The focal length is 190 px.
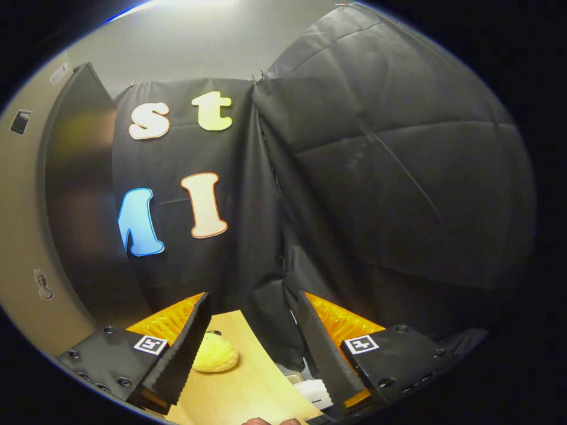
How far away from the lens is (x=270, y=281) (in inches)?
34.32

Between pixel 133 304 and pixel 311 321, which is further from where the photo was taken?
pixel 133 304

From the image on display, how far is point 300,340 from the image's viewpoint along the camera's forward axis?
0.834 m

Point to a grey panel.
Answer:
(76, 200)

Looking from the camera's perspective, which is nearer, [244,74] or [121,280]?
[121,280]

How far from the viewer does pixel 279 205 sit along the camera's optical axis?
85.0cm

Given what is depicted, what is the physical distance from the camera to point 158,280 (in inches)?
24.54

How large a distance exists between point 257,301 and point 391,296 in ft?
2.334

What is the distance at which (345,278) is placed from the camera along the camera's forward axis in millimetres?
567

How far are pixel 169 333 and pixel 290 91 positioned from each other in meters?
0.790

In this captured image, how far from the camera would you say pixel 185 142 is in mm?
702

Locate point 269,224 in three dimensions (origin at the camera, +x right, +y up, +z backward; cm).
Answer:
(-6.2, -6.3, -85.6)

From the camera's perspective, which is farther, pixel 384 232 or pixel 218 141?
pixel 218 141

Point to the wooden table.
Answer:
(253,389)

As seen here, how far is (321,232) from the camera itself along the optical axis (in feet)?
2.084

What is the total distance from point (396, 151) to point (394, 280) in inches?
12.96

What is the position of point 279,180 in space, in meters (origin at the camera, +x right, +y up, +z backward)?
(-0.014, 0.155, -0.808)

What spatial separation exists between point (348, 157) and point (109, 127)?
2.166 ft

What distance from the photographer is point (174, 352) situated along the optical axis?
0.175 ft
